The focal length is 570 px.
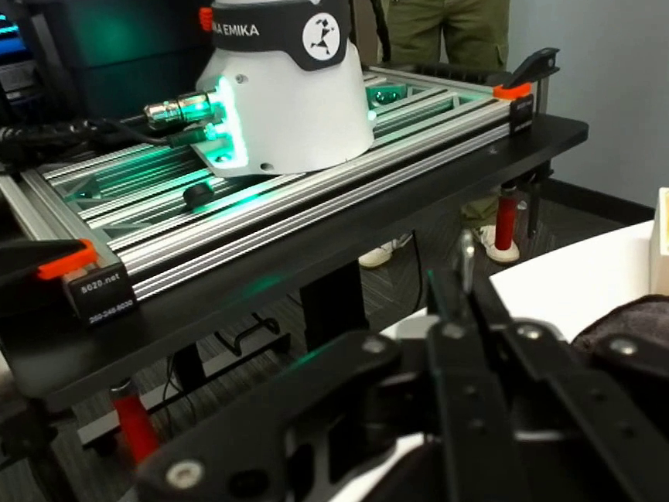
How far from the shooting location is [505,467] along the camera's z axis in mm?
78

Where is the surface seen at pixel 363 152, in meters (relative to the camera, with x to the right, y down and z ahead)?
(0.027, -0.092, 0.529)

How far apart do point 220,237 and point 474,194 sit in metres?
0.246

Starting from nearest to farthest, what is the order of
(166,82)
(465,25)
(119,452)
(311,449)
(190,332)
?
(311,449) < (190,332) < (166,82) < (119,452) < (465,25)

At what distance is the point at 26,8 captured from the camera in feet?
1.738

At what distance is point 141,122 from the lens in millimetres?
544

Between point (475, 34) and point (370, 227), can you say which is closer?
point (370, 227)

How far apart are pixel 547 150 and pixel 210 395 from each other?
1205 mm

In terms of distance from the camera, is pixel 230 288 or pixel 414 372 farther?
pixel 230 288

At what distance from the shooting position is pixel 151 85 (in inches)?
23.74

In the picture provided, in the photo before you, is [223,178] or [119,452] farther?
[119,452]

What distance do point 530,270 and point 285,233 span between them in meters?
0.251

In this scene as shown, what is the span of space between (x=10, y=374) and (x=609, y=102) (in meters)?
2.043

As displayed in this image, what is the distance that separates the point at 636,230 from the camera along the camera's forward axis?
1.962 feet

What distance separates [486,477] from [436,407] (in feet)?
0.065

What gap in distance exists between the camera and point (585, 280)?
532 mm

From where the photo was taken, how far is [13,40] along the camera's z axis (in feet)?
2.178

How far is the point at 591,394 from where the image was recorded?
97mm

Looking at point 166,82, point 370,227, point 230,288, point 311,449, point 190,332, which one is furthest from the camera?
point 166,82

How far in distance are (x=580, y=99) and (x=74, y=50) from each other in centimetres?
191.8

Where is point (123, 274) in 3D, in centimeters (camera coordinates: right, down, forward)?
(-14.7, 1.7, 40.2)

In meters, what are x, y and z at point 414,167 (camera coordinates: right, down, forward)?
(0.077, -0.081, 0.544)

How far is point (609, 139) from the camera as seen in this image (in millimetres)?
2002
